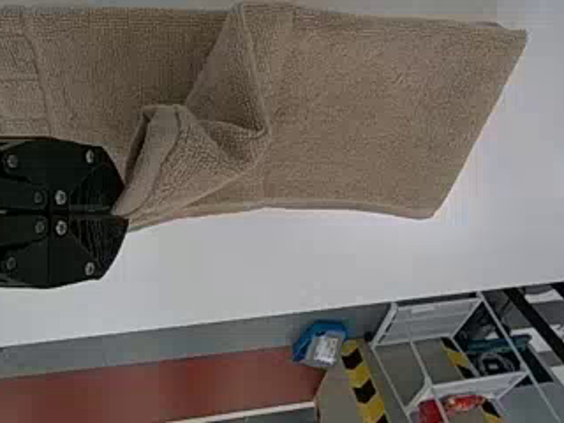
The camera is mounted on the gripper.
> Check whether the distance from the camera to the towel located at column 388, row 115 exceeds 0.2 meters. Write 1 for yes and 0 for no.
1
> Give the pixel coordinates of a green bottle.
not visible
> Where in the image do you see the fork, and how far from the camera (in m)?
not visible
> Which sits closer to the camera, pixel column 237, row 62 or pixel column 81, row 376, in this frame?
pixel column 237, row 62
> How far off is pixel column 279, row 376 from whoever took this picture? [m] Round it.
roughly 2.4 meters
